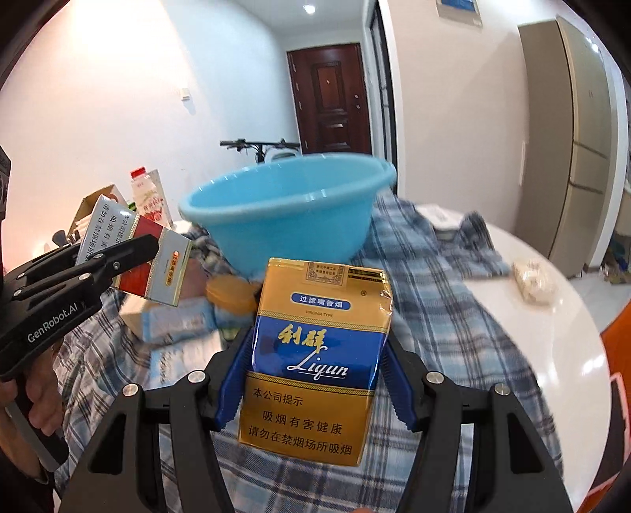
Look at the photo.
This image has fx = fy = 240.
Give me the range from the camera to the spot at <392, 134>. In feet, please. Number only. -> 7.1
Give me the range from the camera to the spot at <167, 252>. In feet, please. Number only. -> 0.5
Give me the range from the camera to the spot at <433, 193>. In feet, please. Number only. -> 4.6
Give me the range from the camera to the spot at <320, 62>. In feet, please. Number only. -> 9.2
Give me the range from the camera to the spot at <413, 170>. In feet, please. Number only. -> 4.4
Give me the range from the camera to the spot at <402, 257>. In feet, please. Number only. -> 1.0
